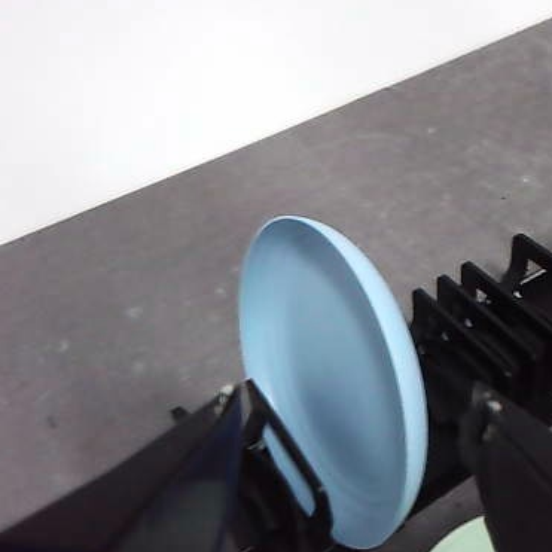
**How far is the blue plate at [331, 356] from the end of the gripper fingers? (Unit: mm) Roughly is fine.**
309

